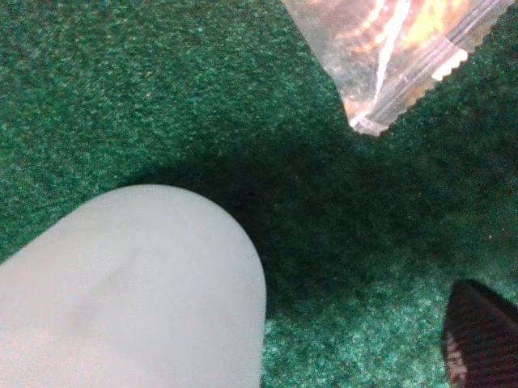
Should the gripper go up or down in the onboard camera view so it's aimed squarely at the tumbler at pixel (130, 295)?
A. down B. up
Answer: B
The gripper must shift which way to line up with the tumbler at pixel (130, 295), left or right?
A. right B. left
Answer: B
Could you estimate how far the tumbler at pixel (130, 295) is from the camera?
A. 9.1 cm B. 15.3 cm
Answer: A
